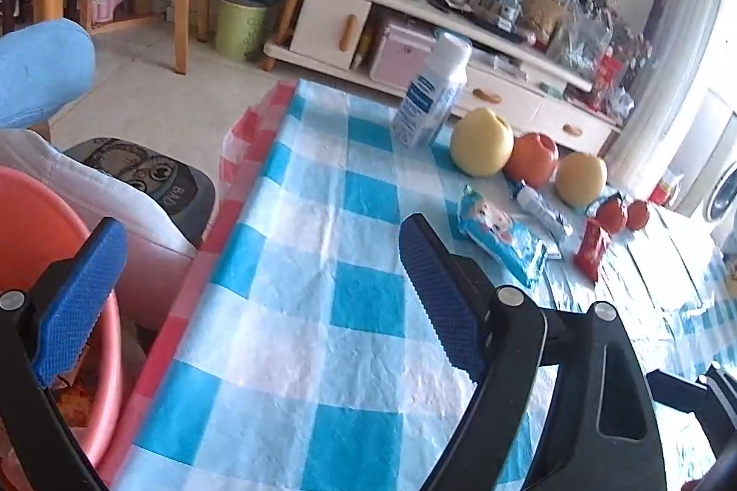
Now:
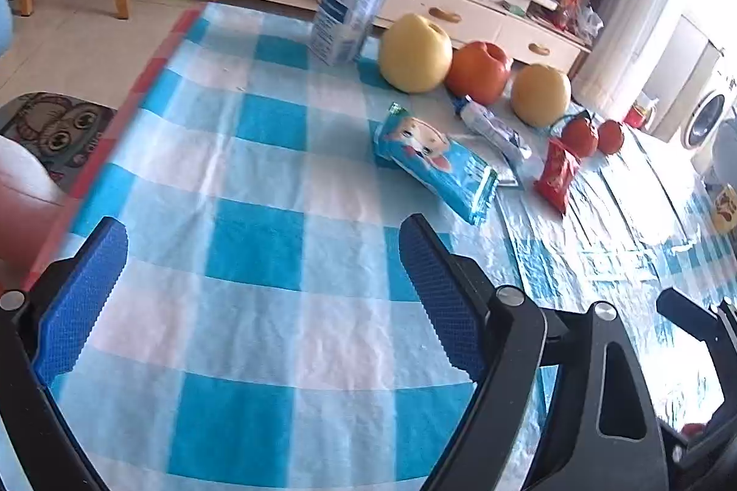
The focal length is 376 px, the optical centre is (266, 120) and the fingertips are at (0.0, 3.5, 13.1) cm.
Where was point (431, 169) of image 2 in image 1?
[500, 242]
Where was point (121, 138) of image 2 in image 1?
[248, 202]
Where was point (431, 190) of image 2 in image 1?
[497, 260]
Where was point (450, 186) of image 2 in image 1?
[513, 257]
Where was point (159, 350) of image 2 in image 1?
[296, 386]
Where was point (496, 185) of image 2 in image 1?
[545, 257]
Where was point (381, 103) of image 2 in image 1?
[453, 185]
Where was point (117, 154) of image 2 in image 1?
[247, 216]
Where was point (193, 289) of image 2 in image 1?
[322, 335]
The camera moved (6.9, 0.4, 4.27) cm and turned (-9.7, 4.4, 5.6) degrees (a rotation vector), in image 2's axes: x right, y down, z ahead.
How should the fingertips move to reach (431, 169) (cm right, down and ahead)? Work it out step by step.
In image 1: (500, 242)
Lens distortion: too large to triangulate
Estimated depth ≈ 25.1 cm
Right of the camera ≈ 11.9 cm
Down from the camera ≈ 3.5 cm
Offset = (right, down, depth) - fingertips = (11.9, 3.5, 25.1) - (0.0, 3.5, 13.1) = (11.9, 0.0, 12.0) cm
Would closing now pinch that exact spot? no
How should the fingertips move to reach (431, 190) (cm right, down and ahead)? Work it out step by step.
In image 1: (497, 260)
Lens distortion: too large to triangulate
Estimated depth ≈ 25.5 cm
Right of the camera ≈ 12.2 cm
Down from the camera ≈ 5.2 cm
Offset = (right, down, depth) - fingertips = (12.2, 5.2, 25.5) - (0.0, 3.5, 13.1) = (12.2, 1.7, 12.4) cm
Would closing now pinch that exact spot? no
